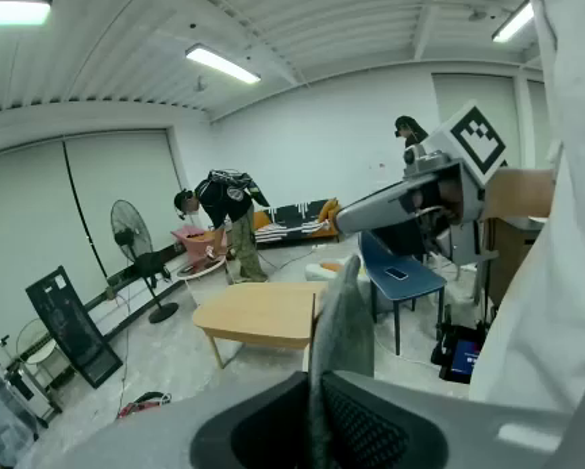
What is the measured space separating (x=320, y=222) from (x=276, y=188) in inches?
49.47

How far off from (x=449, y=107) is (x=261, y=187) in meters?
3.63

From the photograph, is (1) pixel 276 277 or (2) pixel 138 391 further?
(1) pixel 276 277

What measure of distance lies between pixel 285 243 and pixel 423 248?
11.827 ft

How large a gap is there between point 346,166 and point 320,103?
3.884 feet

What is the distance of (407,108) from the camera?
9.215 ft

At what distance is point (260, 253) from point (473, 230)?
3569 mm

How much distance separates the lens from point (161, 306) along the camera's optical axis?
2.34 m

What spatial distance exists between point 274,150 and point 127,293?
11.000ft

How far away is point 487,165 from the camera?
14.2 centimetres

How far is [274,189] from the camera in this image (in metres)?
4.08

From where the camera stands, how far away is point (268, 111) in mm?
3648

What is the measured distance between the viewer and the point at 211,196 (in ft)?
6.83

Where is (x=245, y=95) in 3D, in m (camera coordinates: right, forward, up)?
(-0.908, 3.583, 2.640)

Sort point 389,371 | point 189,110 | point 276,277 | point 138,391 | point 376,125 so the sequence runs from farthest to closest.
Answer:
point 189,110 → point 376,125 → point 276,277 → point 138,391 → point 389,371

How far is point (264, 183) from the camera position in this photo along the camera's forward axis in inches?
162.25

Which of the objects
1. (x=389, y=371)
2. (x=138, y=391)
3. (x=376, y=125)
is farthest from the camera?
(x=376, y=125)

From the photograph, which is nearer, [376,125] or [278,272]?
[278,272]

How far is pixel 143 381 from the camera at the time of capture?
121.3 cm

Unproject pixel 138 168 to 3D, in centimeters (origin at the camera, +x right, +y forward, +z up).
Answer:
(-240.9, 285.3, 111.3)

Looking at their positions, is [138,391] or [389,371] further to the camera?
[138,391]

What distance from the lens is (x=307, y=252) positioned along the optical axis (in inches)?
124.19

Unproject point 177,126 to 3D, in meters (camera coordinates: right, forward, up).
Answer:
(-2.035, 3.324, 1.972)
